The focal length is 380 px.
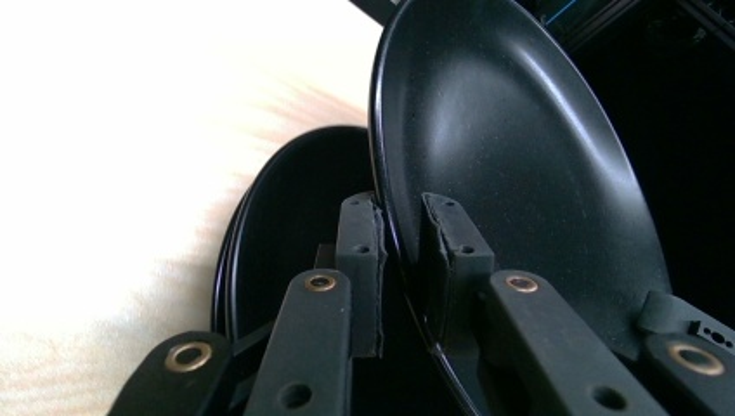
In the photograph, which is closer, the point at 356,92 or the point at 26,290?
the point at 26,290

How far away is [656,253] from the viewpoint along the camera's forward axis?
21.2 centimetres

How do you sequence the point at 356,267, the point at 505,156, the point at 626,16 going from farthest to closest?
the point at 626,16 → the point at 505,156 → the point at 356,267

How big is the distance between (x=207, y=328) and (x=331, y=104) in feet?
0.60

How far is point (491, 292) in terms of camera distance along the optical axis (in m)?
0.07

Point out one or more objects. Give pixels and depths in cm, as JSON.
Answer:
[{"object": "raised plate", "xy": [512, 163], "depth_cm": 20.1}]

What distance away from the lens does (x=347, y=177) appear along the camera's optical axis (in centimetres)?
18.4

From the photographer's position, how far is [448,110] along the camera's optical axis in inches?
7.05

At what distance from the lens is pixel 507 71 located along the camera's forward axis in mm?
210

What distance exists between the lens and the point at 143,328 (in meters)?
0.12

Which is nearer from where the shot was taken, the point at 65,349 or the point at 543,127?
the point at 65,349

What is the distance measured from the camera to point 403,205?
0.11 m

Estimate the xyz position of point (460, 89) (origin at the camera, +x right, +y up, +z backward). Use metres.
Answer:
(0.046, 0.059, -0.187)

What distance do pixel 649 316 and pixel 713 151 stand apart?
1486 mm

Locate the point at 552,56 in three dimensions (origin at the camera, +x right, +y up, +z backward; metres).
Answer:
(0.109, 0.090, -0.221)

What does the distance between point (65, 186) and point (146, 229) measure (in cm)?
2.9

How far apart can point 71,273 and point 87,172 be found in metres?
0.04

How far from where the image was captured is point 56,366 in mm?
104
